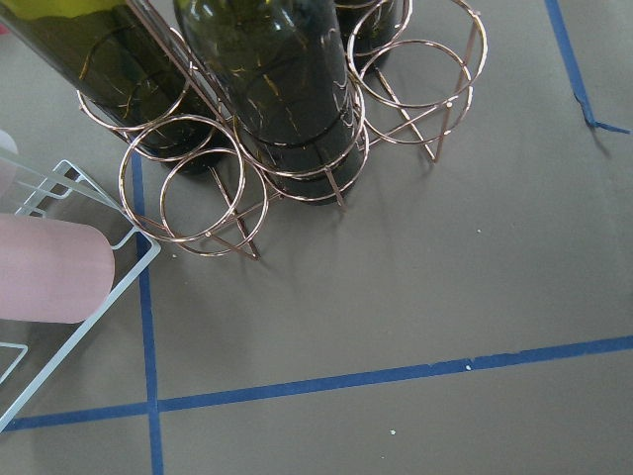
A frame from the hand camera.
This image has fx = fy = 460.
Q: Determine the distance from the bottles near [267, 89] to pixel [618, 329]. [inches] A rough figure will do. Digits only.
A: 12
